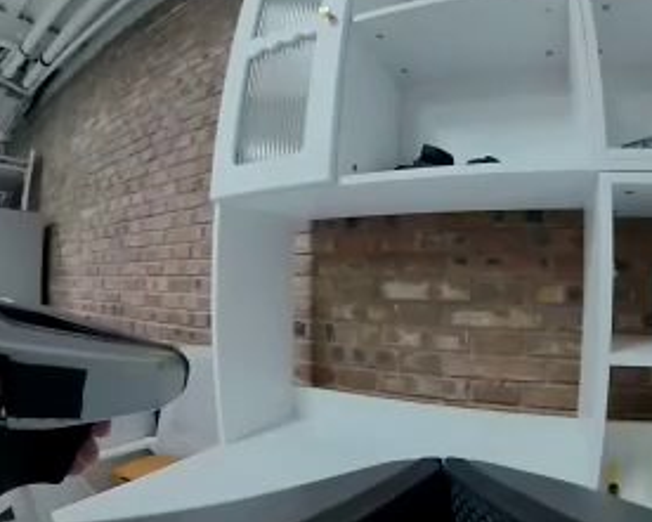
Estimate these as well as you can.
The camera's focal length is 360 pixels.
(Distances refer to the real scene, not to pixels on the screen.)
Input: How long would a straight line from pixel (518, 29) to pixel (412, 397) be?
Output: Approx. 0.84 m
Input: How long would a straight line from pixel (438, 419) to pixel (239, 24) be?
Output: Approx. 0.99 m
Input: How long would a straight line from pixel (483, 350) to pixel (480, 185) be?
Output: Approx. 0.41 m
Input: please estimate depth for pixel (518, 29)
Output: Approx. 0.53 m
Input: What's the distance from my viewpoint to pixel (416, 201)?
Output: Approx. 0.67 m
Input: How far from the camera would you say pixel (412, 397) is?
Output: Approx. 0.82 m
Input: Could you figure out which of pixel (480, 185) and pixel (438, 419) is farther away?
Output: Pixel (438, 419)
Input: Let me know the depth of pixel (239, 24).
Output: Approx. 0.78 m
